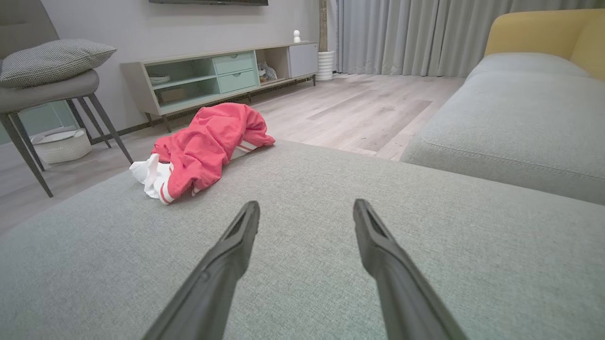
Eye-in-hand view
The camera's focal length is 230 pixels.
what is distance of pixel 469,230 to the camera 21.5 centimetres.
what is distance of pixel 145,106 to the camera 176.5 centimetres.
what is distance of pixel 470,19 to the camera 259.3 centimetres.
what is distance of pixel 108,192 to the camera 35.9 centimetres.
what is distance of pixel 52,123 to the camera 158.0 centimetres.
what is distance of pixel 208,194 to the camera 31.0 centimetres.
